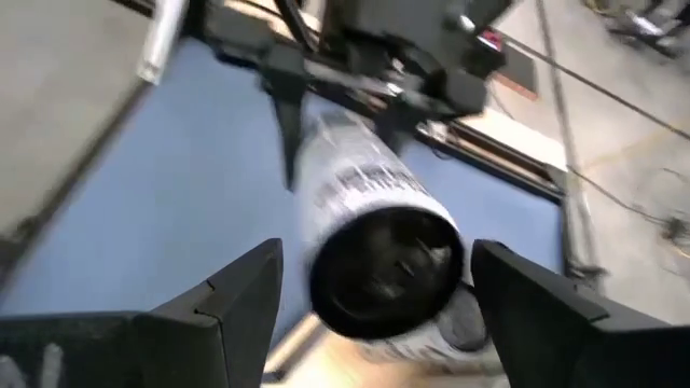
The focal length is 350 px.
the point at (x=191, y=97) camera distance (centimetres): 49
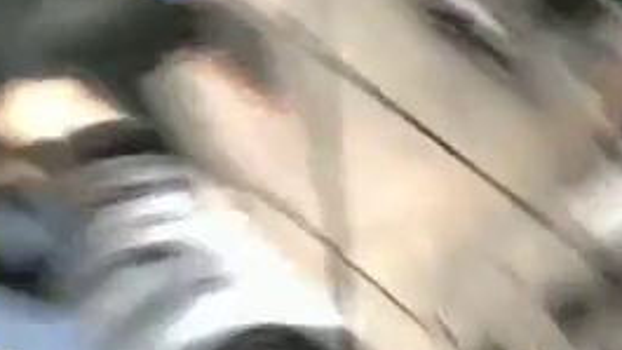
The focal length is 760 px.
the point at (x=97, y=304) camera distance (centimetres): 19
